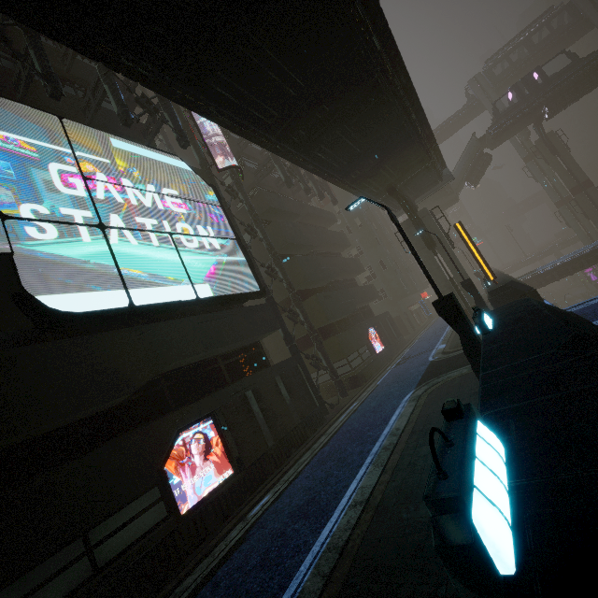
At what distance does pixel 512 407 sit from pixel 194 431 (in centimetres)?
905

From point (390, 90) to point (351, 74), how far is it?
249cm

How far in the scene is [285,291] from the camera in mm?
20938

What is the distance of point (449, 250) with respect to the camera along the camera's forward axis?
71.9ft

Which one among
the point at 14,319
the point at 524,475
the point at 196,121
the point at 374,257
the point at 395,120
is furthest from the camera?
the point at 374,257

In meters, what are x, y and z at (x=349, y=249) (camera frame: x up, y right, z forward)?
(6.26, 6.38, 37.44)

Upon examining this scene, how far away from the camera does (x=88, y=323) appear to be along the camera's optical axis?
8.52 meters

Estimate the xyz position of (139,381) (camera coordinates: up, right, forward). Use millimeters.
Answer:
(-2470, -4758, 8930)

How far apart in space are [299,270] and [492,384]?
55.7ft

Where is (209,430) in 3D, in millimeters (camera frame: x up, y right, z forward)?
(-4319, -2935, 9836)

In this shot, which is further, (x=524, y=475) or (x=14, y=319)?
(x=14, y=319)

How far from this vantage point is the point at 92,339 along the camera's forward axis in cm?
853

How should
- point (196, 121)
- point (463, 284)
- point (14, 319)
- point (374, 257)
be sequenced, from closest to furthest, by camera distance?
point (14, 319) → point (463, 284) → point (196, 121) → point (374, 257)

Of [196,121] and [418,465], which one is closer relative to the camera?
[418,465]

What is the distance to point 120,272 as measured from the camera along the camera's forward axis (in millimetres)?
9836

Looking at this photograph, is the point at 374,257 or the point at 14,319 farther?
the point at 374,257

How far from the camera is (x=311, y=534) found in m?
6.16

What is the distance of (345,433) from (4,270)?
1172 cm

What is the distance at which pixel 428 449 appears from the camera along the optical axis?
7.19 meters

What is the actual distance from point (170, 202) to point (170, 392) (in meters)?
8.10

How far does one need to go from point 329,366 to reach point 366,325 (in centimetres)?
680

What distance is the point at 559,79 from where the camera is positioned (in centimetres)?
3466

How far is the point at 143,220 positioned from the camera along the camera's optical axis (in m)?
11.6
